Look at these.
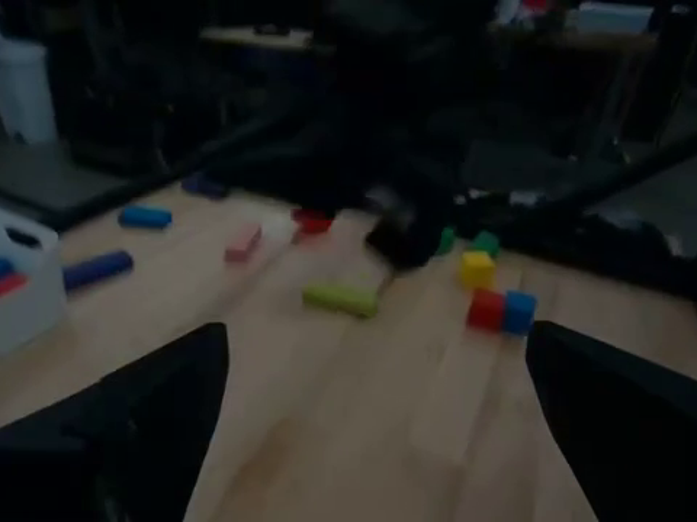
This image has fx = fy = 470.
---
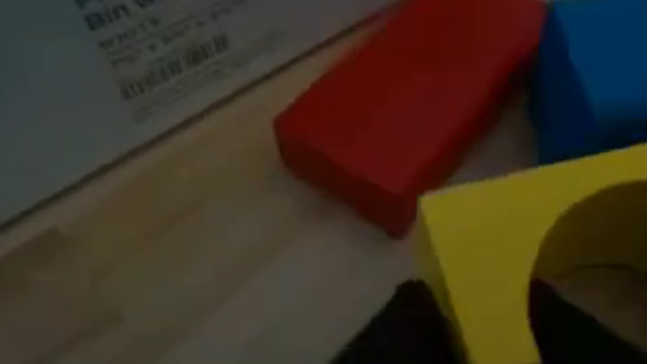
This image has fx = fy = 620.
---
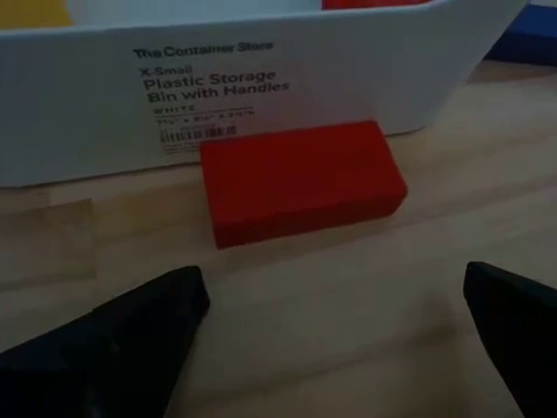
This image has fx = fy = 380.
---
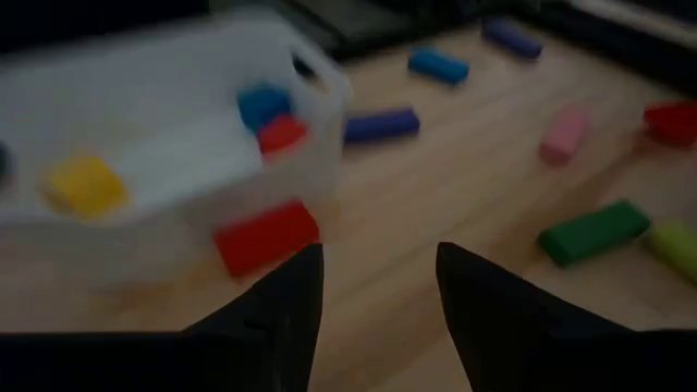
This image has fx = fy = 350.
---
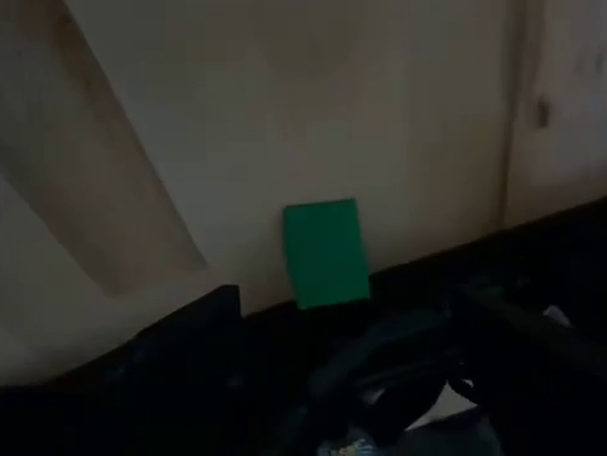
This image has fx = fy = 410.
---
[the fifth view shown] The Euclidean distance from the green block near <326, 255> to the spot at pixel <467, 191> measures seven centimetres.
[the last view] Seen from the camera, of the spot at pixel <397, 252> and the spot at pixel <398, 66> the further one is the spot at pixel <397, 252>.
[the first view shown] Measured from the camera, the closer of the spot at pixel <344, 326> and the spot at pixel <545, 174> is the spot at pixel <344, 326>.
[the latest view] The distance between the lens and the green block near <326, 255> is seventeen centimetres.
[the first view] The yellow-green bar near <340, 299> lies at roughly forty-nine centimetres from the camera.
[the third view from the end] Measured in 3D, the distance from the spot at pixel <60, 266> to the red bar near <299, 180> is seven centimetres.
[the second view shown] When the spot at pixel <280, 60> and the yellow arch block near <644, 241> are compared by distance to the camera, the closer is the yellow arch block near <644, 241>.
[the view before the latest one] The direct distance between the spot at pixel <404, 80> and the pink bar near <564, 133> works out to sixteen centimetres.
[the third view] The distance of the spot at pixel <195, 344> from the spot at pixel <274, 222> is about four centimetres.
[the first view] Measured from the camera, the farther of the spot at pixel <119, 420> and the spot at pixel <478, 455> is the spot at pixel <478, 455>.
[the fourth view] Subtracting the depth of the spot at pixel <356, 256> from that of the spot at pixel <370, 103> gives eleven centimetres.
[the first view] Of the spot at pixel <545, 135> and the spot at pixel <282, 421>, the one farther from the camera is the spot at pixel <545, 135>.
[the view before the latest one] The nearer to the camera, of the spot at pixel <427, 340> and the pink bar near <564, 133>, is the spot at pixel <427, 340>.
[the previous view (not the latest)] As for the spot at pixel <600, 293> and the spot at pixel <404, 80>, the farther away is the spot at pixel <404, 80>.
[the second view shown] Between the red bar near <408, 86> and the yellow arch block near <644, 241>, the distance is five centimetres.
